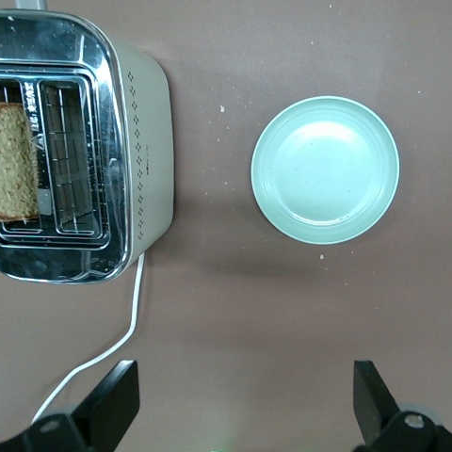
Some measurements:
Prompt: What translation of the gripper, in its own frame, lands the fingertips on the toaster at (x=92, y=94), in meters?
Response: 0.146 m to the left; 0.167 m up; 0.169 m forward

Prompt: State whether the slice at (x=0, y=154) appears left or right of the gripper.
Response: left

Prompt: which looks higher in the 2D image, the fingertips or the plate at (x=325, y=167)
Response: the plate at (x=325, y=167)

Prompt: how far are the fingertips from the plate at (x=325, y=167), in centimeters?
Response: roughly 38.4 cm

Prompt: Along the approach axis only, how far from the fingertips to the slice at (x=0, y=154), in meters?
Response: roughly 0.165 m

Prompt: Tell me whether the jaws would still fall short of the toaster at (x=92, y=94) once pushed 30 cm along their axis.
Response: no

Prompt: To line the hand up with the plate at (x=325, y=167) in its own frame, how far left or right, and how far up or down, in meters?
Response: 0.085 m to the right; 0.119 m up

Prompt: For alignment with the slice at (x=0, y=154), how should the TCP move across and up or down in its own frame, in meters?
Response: 0.228 m to the left; 0.115 m up

